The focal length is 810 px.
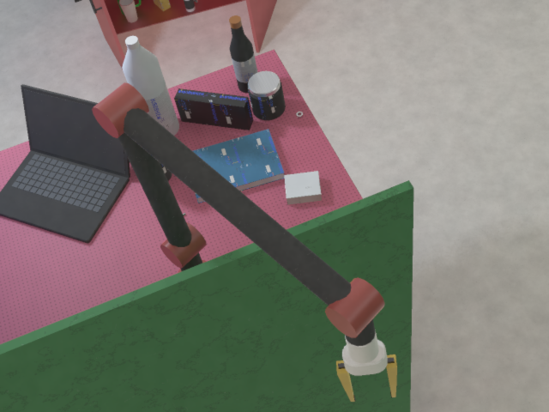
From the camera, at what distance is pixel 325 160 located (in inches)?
79.40

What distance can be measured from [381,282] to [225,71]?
80.3 centimetres

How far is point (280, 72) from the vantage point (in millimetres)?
2216

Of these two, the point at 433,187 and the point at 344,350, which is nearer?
the point at 344,350

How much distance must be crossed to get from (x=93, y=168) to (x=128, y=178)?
0.102 meters

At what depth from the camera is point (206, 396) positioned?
1870 mm

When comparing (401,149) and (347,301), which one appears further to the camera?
(401,149)

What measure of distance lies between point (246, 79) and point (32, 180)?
612mm

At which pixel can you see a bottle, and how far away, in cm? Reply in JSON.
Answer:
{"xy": [149, 83], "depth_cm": 196.1}

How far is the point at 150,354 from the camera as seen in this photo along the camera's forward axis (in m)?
1.641

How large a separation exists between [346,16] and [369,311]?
255.4 centimetres

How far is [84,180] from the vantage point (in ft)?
6.767

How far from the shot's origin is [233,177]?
78.51 inches

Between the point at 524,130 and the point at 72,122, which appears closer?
the point at 72,122

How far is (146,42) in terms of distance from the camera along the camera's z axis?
371.4cm

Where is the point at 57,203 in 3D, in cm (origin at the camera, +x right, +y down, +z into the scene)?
(-54.0, -0.5, 202.9)

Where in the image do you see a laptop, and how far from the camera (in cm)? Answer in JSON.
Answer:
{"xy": [65, 168], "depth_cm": 209.5}

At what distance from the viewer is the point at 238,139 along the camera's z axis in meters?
2.064

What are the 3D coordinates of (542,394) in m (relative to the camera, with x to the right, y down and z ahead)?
(0.830, 0.583, 2.521)
